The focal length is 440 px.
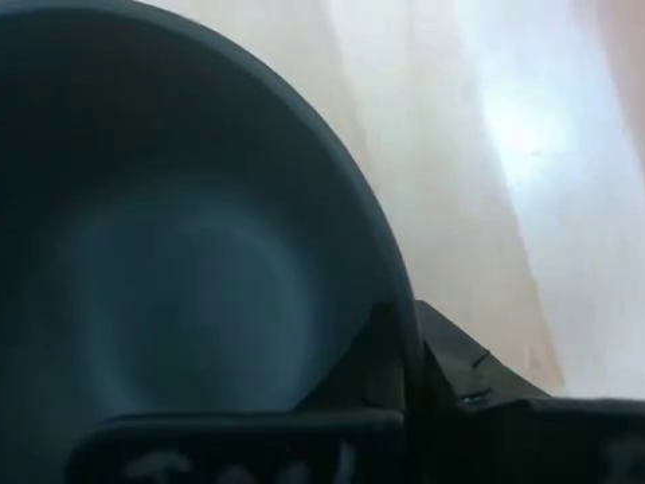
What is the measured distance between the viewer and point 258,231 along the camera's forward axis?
0.460ft

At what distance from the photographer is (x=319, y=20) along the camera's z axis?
162mm

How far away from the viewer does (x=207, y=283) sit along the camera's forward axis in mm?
145

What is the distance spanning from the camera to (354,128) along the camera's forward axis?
0.158m

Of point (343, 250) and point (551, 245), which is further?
point (551, 245)

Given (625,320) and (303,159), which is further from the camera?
(625,320)

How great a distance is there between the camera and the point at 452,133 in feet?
0.495

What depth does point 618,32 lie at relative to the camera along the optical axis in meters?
0.140

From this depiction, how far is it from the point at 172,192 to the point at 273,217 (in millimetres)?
34

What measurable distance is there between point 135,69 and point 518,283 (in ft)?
0.432

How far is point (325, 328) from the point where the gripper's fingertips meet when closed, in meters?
0.031

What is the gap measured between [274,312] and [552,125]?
11.3 cm

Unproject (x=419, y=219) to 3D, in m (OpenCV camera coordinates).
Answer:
(0.035, -0.008, 0.152)

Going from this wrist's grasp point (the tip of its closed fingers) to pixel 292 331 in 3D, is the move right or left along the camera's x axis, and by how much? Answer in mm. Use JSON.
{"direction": "left", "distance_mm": 27}

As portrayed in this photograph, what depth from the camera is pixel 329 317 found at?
0.431 ft

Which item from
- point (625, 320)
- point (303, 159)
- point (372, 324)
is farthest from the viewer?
point (625, 320)

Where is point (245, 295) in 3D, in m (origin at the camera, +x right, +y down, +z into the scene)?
(-0.025, 0.017, 0.143)

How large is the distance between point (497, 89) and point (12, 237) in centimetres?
16.4

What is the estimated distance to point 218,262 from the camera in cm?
14.4

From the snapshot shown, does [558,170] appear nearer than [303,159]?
No

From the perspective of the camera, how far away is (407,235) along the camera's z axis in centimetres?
15.3

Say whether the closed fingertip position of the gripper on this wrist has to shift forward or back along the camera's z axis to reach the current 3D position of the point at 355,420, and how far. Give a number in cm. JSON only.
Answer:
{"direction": "back", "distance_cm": 7.3}

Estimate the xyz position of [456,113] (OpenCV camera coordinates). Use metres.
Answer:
(0.047, -0.045, 0.151)

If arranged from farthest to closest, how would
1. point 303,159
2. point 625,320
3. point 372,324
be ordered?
point 625,320 > point 303,159 > point 372,324

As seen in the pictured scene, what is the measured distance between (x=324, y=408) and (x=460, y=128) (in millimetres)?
121

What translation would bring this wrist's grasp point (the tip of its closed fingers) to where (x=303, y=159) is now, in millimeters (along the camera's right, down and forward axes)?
(-23, -41, 8)

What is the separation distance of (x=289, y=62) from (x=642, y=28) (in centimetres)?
12.3
